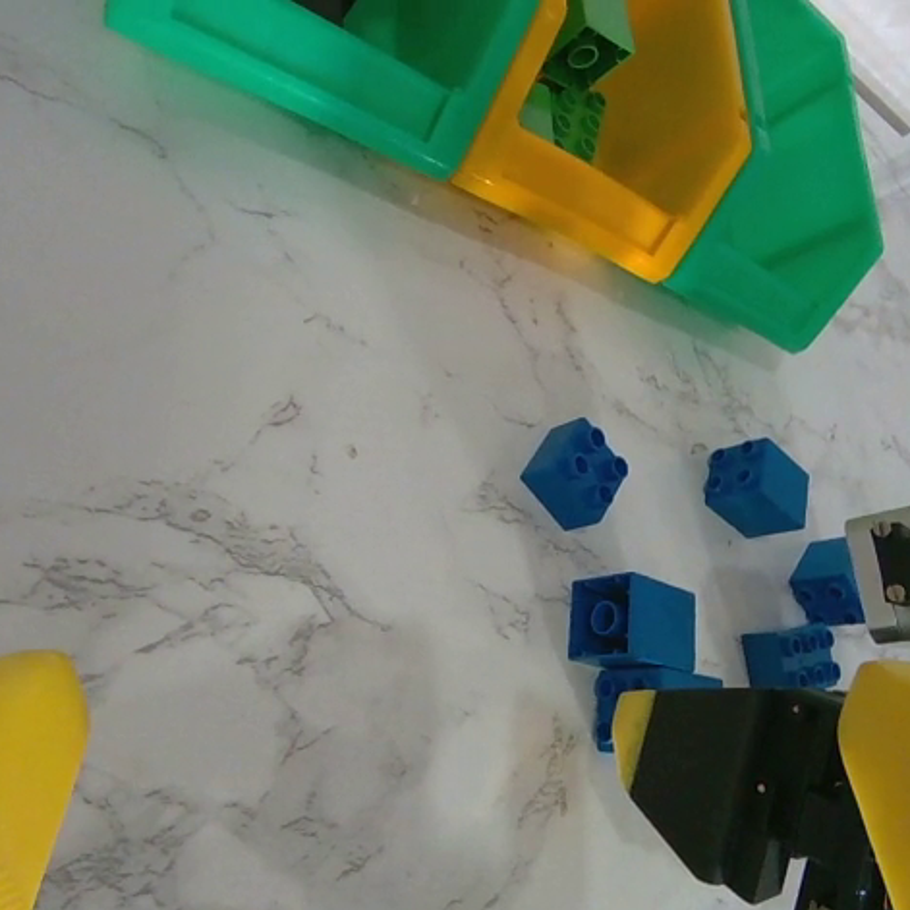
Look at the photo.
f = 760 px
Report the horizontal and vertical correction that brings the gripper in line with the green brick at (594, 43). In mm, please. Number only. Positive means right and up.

[52, 70]

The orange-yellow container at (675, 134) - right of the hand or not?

Yes

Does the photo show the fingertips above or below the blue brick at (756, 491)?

Below

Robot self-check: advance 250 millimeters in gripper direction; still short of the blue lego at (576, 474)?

No

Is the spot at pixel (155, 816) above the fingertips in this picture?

No

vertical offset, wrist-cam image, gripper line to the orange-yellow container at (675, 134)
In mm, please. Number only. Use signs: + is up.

34

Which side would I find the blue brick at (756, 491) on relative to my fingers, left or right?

right

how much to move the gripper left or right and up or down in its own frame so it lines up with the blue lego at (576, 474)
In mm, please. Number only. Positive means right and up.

[42, -75]

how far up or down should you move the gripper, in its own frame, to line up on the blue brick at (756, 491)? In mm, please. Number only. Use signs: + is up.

-115

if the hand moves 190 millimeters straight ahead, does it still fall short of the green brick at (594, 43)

Yes

